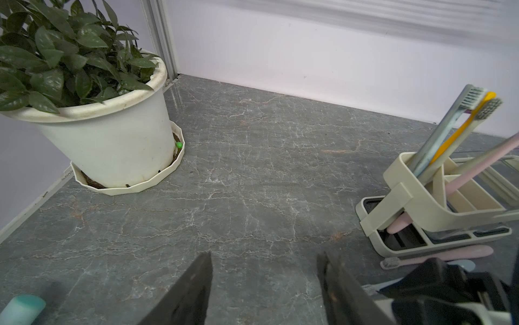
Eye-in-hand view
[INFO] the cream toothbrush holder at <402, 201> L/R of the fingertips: right
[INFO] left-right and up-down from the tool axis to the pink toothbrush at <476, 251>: 31.8 centimeters to the right, then 14.6 centimeters down
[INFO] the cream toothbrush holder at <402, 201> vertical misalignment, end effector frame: 4.6 centimeters down
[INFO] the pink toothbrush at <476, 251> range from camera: 26.9 centimeters
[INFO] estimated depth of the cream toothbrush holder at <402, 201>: 21.0 centimeters
